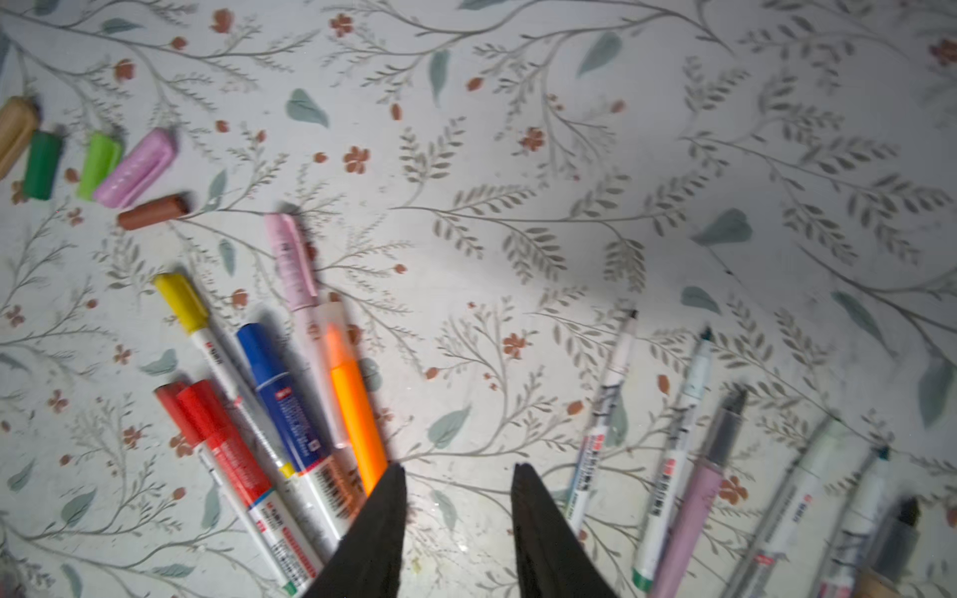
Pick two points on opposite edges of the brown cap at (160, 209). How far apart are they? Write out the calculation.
Actual size: about 4.6 cm
Opposite edges: (117, 222), (185, 202)
Apparent size = sqrt((185 - 117)^2 + (222 - 202)^2) = 71 px
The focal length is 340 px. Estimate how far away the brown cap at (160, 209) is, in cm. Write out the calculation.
Distance from the camera = focal length * actual size / apparent size = 340 * 4.6 / 71 = 22.0 cm
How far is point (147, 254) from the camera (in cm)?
21.9
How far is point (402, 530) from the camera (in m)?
0.070
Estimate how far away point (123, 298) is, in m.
0.220
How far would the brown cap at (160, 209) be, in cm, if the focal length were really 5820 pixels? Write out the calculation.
Distance from the camera = focal length * actual size / apparent size = 5820 * 4.6 / 71 = 377.1 cm
